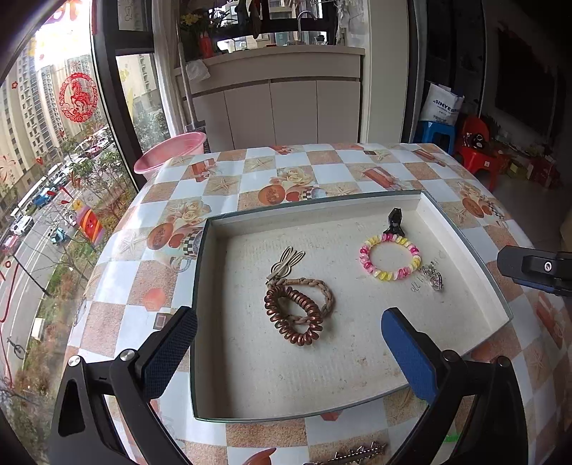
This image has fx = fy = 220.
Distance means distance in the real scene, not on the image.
### Can you estimate how far the spot at pixel x=116, y=261 is from the spot at pixel x=446, y=211? Roughly is fine.
50cm.

### The spot at pixel x=321, y=84 is it farther from camera than the spot at pixel x=160, y=175? Reply YES or NO.
YES.

### Roughly how far is the spot at pixel x=321, y=84 from the spot at pixel x=328, y=74 in the actual scene? Roughly is fine.
9cm.

### Camera-to-spot at pixel x=446, y=211 range? Roughly is fine.
28cm.

### Need to know if the spot at pixel x=328, y=74 is further from the camera than the spot at pixel x=116, y=261. Reply YES or NO.
YES.

### From the viewpoint of this shot, is the spot at pixel x=116, y=154 under 130cm away? Reply YES or NO.
YES.

